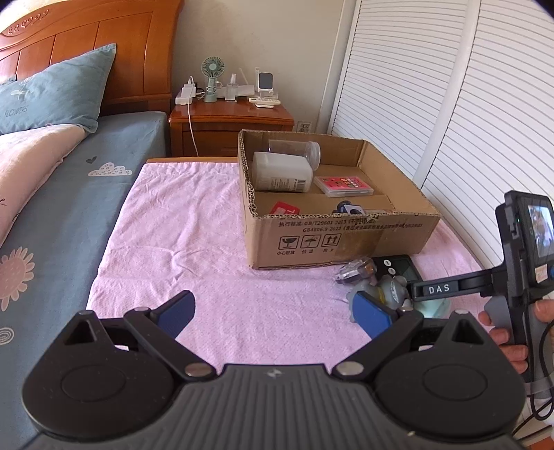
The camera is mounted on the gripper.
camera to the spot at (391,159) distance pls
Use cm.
87.7

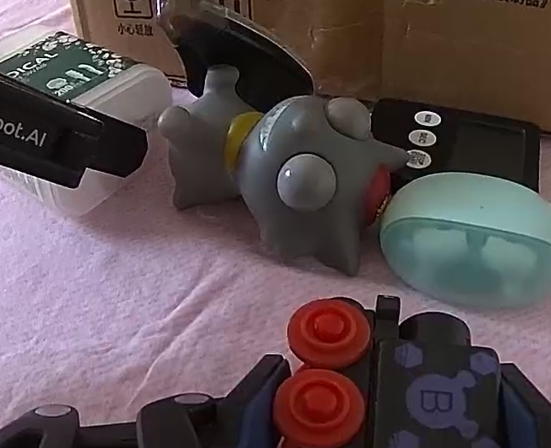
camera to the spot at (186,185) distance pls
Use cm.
21.6

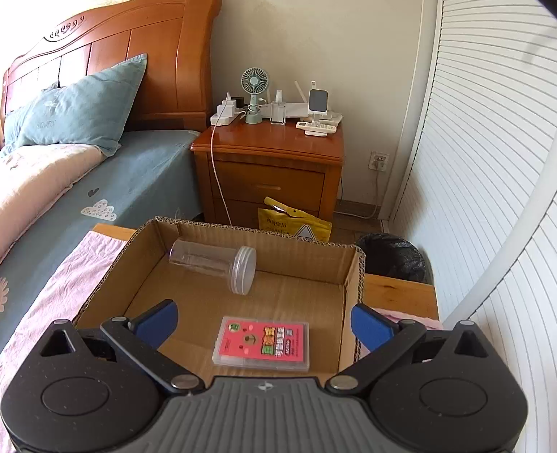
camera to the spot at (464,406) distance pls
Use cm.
3.9

